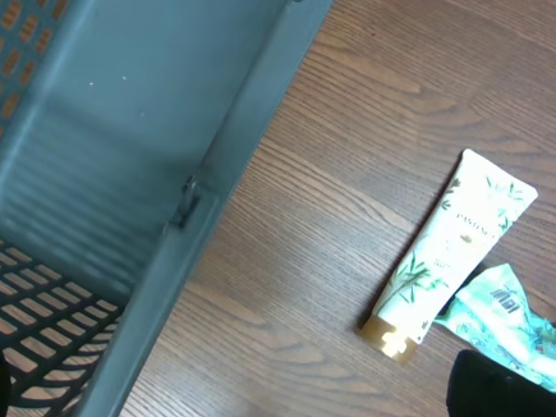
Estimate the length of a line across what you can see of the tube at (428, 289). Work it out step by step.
True span ≈ 21.1 cm
Opposite edges: (389, 355), (501, 170)
Span in pixels = √((501 - 389)² + (355 - 170)²) = 216 px
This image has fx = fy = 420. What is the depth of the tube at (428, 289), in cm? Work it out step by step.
Distance = focal length × true span / span in pixels = 420 × 21.1 / 216 = 41.0 cm
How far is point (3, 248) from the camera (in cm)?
42.8
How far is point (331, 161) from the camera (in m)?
0.427
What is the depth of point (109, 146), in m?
0.453
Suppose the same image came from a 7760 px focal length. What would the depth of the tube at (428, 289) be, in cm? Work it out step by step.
Distance = focal length × true span / span in pixels = 7760 × 21.1 / 216 = 758.0 cm
